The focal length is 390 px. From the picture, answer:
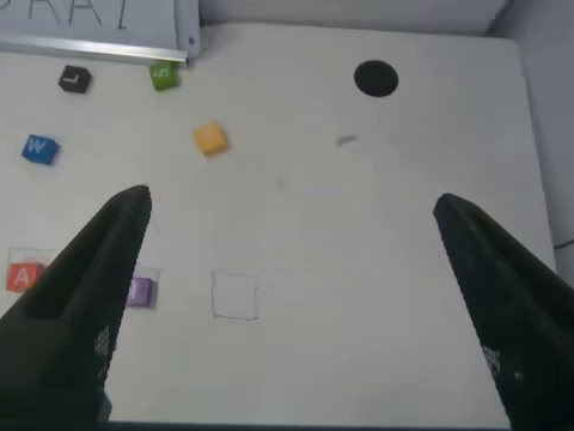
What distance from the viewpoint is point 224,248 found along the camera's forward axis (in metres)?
0.439

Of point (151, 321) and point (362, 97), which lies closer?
point (151, 321)

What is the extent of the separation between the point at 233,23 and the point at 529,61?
40.2cm

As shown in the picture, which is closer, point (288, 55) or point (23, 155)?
point (23, 155)

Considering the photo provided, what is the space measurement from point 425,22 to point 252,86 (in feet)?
0.850

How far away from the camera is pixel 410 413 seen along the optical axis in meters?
0.399

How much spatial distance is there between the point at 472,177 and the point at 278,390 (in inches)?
13.43

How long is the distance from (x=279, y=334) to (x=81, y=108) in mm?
376

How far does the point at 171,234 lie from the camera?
44.0 centimetres

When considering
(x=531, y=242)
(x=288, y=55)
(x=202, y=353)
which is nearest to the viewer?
(x=202, y=353)

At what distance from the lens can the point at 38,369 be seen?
0.203ft

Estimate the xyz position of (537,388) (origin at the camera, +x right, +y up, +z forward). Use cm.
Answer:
(5.2, -3.6, 8.3)

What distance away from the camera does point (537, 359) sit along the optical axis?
8.3 cm

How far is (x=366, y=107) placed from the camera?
0.513 metres

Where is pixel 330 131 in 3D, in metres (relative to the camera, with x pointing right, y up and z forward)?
(0.054, 0.107, 0.497)

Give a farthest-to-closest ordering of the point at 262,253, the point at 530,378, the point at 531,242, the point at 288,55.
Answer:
the point at 288,55
the point at 531,242
the point at 262,253
the point at 530,378

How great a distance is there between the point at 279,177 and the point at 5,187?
1.085ft

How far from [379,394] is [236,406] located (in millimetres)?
148

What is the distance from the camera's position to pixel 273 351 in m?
0.408

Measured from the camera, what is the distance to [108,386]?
0.383 meters

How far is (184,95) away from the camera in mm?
500

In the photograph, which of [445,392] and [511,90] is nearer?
[445,392]

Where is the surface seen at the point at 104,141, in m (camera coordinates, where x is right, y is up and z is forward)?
(-0.228, 0.092, 0.471)
